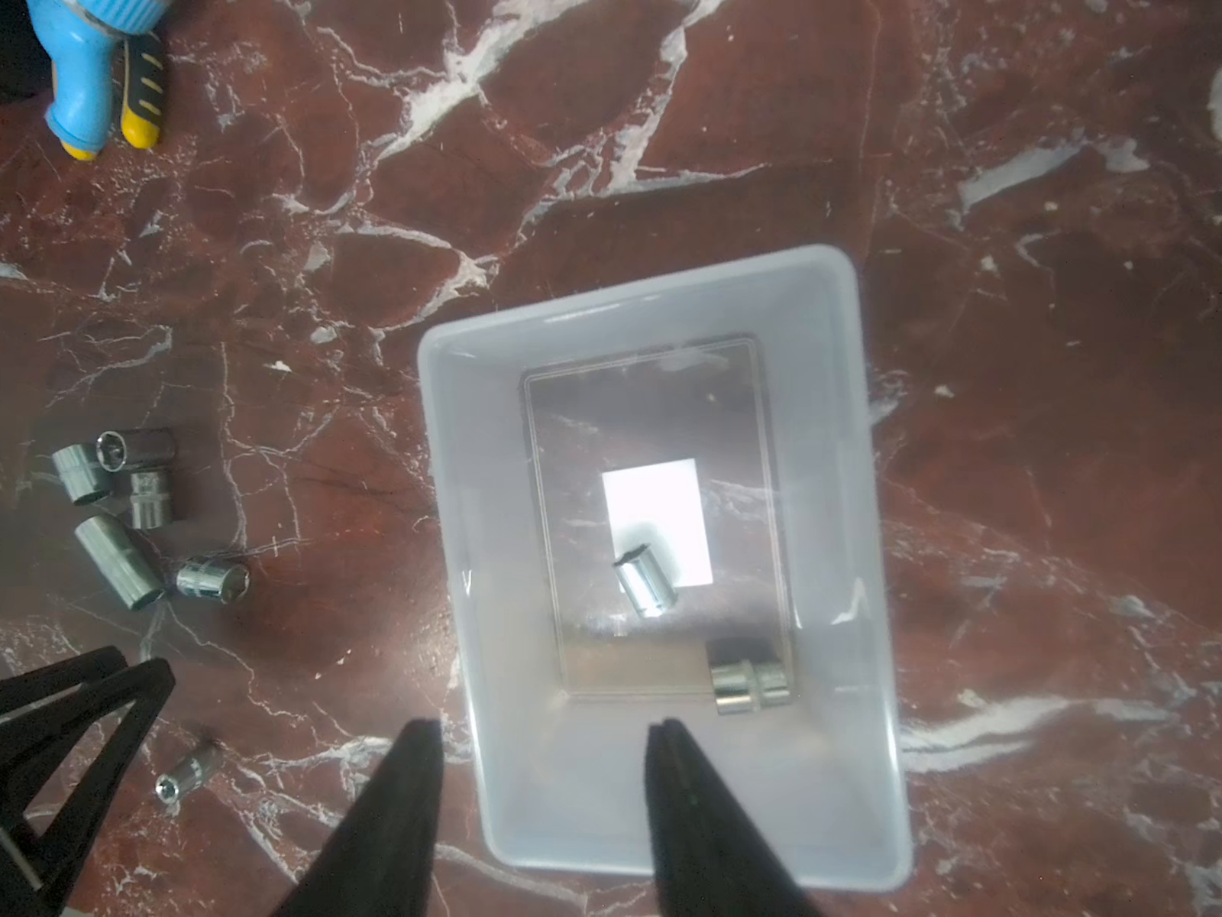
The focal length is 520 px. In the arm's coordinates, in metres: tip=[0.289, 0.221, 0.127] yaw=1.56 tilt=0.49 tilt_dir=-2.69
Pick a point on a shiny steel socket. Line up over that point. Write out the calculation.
Shiny steel socket: pixel (127, 450)
Spot straight below the gripper: (609, 579)
Gap right in the picture ≈ -0.217 m
Gap up in the picture ≈ 0.047 m
Picture right, in the arm's axes = (cos(yaw), sin(yaw)) = (cos(1.56), sin(1.56)) = (0.011, 1.000)
Picture up, in the arm's axes = (-sin(yaw), cos(yaw)) = (-1.000, 0.011)
Move = gap right × picture right + gap up × picture up = -0.217 × (0.011, 1.000) + 0.047 × (-1.000, 0.011) = (-0.049, -0.216) m
New position = tip + move = (0.289, 0.221) + (-0.049, -0.216) = (0.240, 0.005) m
Length of the move = √((-0.049)² + (-0.216)²) = 0.221 m
Lined up before moving (within 0.02 m)? 0.221 ≥ 0.02, so no
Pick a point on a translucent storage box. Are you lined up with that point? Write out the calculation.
Translucent storage box: pixel (652, 412)
Spot straight below the gripper: (609, 579)
Gap right in the picture ≈ 0.016 m
Gap up in the picture ≈ 0.062 m
Picture right, in the arm's axes = (cos(yaw), sin(yaw)) = (cos(1.56), sin(1.56)) = (0.011, 1.000)
Picture up, in the arm's axes = (-sin(yaw), cos(yaw)) = (-1.000, 0.011)
Move = gap right × picture right + gap up × picture up = 0.016 × (0.011, 1.000) + 0.062 × (-1.000, 0.011) = (-0.062, 0.017) m
New position = tip + move = (0.289, 0.221) + (-0.062, 0.017) = (0.227, 0.238) m
Length of the move = √((-0.062)² + 0.017²) = 0.064 m
Lined up (within 0.02 m)? 0.064 ≥ 0.02, so no
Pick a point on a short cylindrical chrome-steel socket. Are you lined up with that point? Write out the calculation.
Short cylindrical chrome-steel socket: pixel (102, 536)
Spot straight below the gripper: (609, 579)
Gap right in the picture ≈ -0.250 m
Gap up in the picture ≈ 0.006 m
Picture right, in the arm's axes = (cos(yaw), sin(yaw)) = (cos(1.56), sin(1.56)) = (0.011, 1.000)
Picture up, in the arm's axes = (-sin(yaw), cos(yaw)) = (-1.000, 0.011)
Move = gap right × picture right + gap up × picture up = -0.250 × (0.011, 1.000) + 0.006 × (-1.000, 0.011) = (-0.009, -0.250) m
New position = tip + move = (0.289, 0.221) + (-0.009, -0.250) = (0.280, -0.029) m
Length of the move = √((-0.009)² + (-0.250)²) = 0.250 m
Lined up (within 0.02 m)? 0.250 ≥ 0.02, so no
